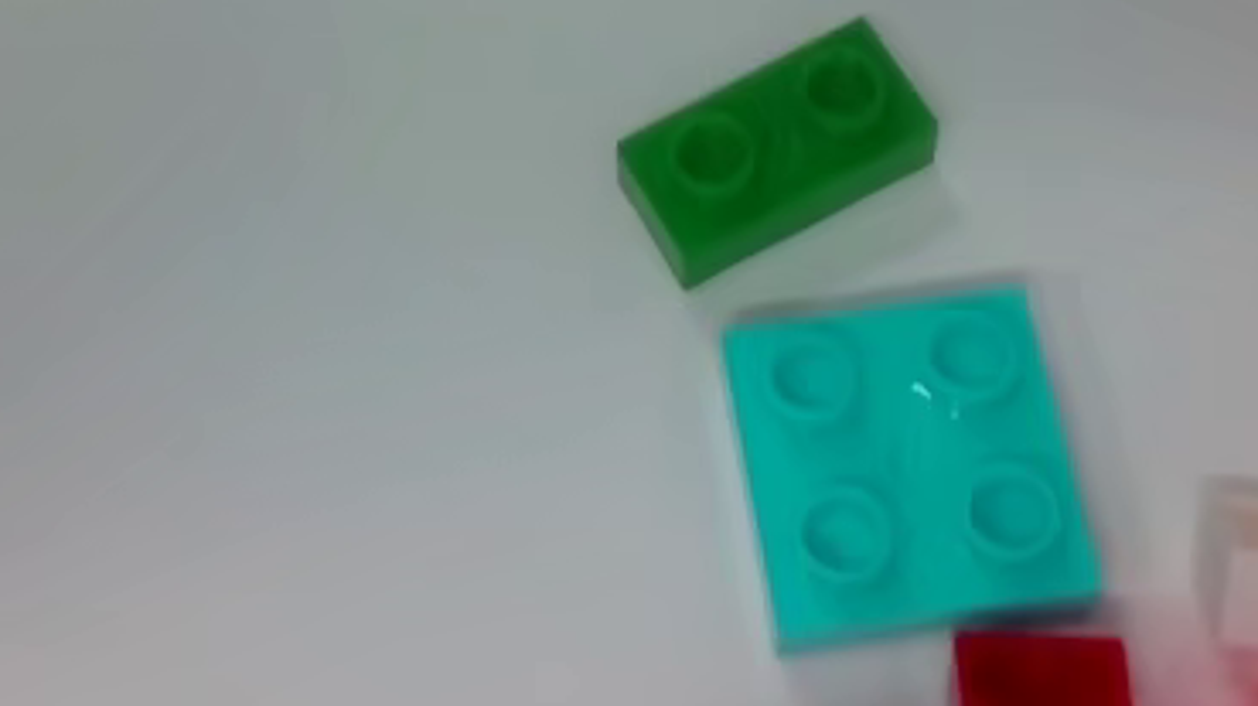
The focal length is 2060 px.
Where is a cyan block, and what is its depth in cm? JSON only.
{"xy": [898, 428], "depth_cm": 20.4}
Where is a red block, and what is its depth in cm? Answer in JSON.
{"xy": [1044, 700], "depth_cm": 19.2}
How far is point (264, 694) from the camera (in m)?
0.208
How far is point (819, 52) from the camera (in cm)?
22.2
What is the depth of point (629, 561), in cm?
21.0
